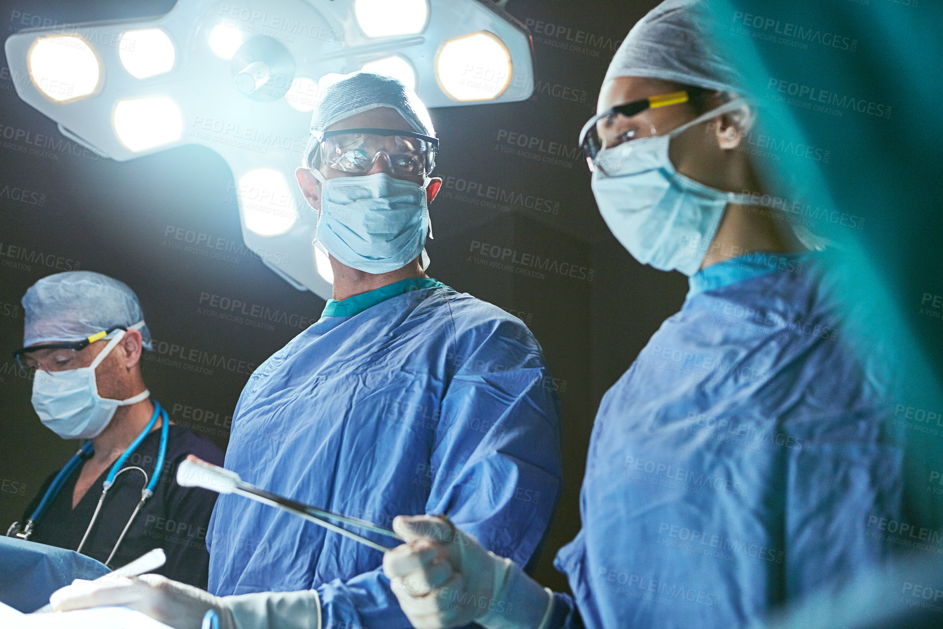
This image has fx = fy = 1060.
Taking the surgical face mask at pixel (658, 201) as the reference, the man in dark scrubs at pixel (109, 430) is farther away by 0.5 meters.
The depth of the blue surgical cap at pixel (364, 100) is 1.4 meters.
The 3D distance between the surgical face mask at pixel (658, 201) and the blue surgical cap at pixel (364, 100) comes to 0.5 meters.
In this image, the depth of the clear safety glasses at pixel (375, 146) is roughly 1.4 meters.
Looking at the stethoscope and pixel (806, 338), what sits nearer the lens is pixel (806, 338).
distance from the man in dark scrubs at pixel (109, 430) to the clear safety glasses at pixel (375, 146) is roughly 0.6 meters
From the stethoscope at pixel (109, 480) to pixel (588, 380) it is 0.7 meters.
